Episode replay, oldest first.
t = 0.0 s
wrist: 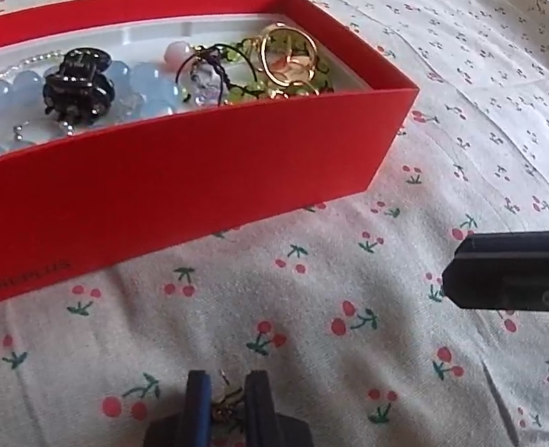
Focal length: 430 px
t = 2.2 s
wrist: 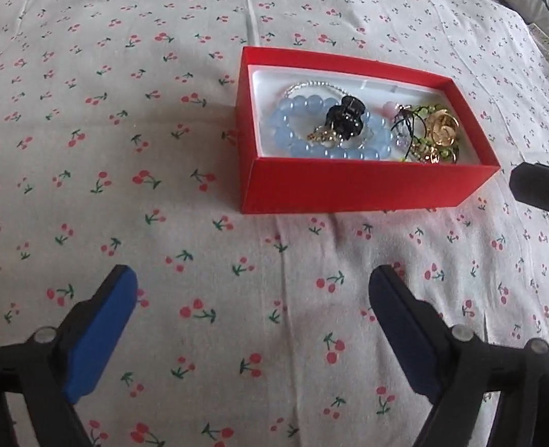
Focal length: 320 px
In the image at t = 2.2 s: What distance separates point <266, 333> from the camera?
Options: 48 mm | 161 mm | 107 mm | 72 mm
161 mm
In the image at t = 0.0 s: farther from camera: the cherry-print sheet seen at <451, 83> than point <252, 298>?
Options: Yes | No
Yes
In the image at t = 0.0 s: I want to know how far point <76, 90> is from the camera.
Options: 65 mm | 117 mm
117 mm
